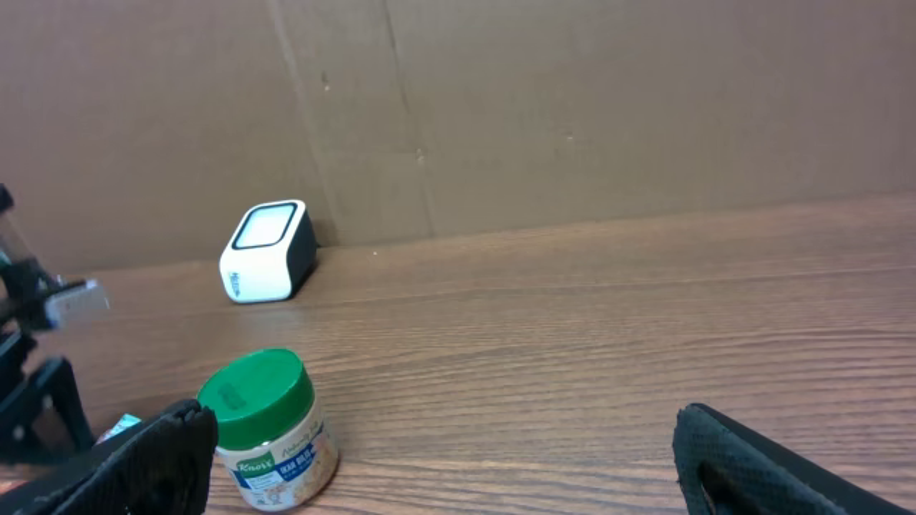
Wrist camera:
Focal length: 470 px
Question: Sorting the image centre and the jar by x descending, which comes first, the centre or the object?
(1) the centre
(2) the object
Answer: 1

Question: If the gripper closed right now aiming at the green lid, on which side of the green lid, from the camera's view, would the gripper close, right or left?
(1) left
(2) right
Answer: 2

